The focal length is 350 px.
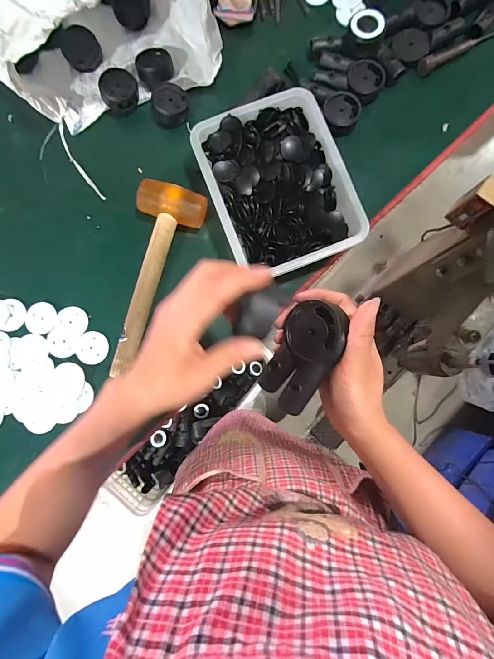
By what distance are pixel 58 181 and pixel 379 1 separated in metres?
0.572

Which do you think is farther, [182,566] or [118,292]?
[118,292]

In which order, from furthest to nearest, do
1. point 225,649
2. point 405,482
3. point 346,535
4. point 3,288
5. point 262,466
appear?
point 3,288 > point 262,466 > point 405,482 > point 346,535 > point 225,649

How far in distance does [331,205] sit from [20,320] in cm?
47.8

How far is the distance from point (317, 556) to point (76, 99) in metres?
0.676

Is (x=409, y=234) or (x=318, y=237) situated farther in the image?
(x=409, y=234)

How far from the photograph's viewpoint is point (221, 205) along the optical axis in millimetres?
465

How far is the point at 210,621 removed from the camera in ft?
0.611

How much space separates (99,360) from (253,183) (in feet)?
1.082

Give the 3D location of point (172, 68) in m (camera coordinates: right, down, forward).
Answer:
(-0.116, -0.404, 0.542)

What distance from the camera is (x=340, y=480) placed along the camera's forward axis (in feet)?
1.461

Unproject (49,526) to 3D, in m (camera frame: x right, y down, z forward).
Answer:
(-0.182, 0.182, 0.322)

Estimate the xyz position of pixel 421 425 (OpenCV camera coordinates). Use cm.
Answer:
(65.7, 36.2, 131.4)

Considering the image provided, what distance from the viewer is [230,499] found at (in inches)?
12.18

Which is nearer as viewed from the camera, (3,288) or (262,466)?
(262,466)

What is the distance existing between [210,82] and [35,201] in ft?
1.074

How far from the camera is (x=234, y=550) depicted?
23.6 centimetres

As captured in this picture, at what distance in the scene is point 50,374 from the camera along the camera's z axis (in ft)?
1.631

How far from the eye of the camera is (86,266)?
1.701 ft

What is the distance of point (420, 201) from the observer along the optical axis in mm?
1465

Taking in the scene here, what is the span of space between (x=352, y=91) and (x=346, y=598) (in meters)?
0.610

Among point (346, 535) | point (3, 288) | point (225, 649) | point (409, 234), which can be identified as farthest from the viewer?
point (409, 234)

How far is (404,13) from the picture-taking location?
0.524 meters
